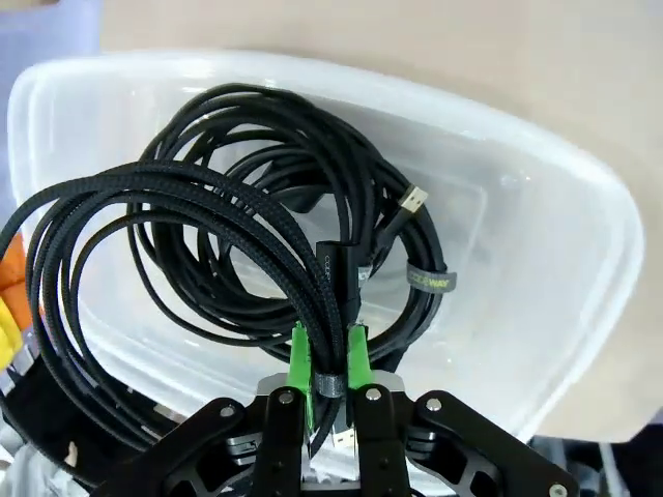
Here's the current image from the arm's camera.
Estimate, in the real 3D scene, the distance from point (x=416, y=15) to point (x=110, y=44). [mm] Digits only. 243
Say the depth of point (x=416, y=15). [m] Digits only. 0.188
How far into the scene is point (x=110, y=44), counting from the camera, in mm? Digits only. 241
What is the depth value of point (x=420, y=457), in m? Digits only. 0.101
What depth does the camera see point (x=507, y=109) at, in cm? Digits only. 19.8
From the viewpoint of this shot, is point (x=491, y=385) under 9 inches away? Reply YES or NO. NO
